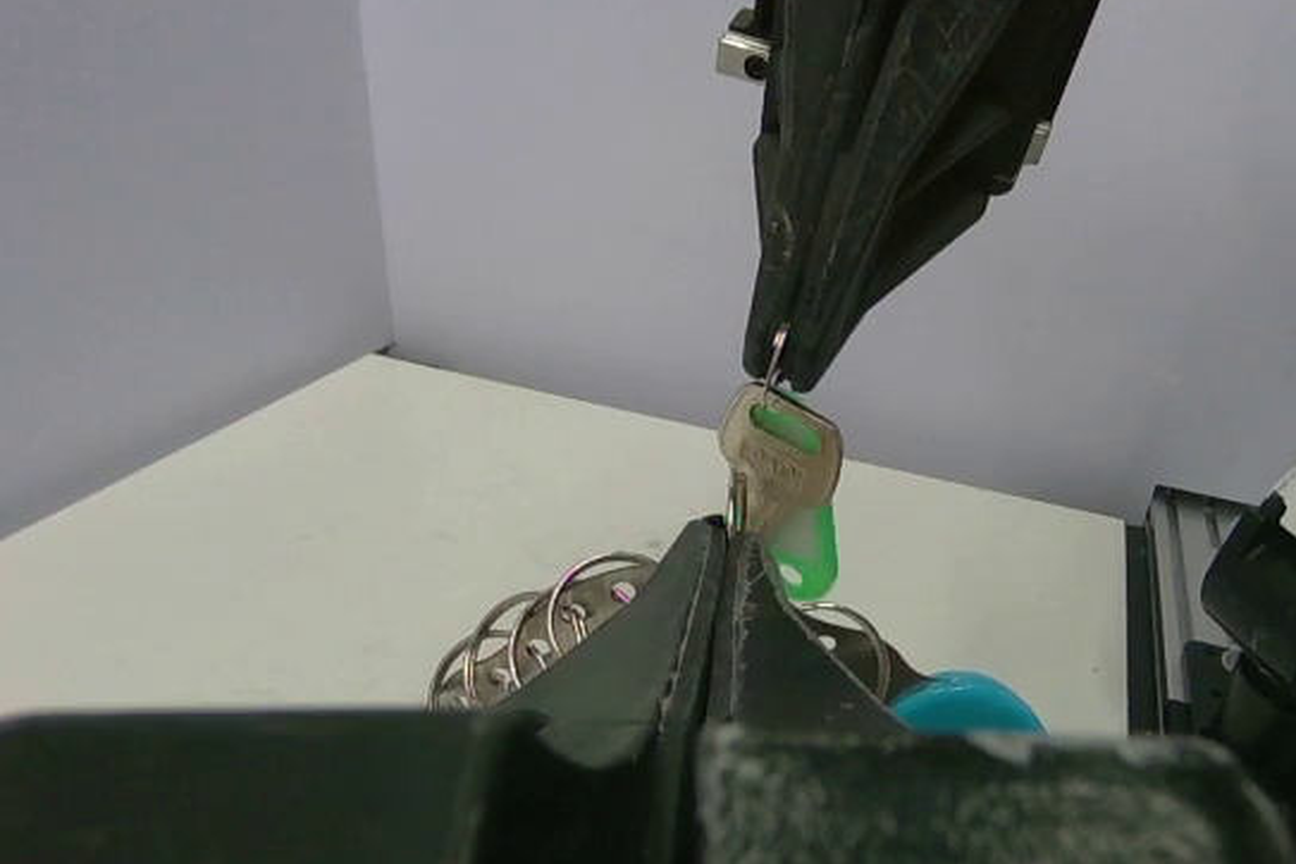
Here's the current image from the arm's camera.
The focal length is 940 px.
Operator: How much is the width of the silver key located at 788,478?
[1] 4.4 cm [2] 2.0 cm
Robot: 2
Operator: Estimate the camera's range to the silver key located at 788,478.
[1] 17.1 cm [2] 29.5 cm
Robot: 1
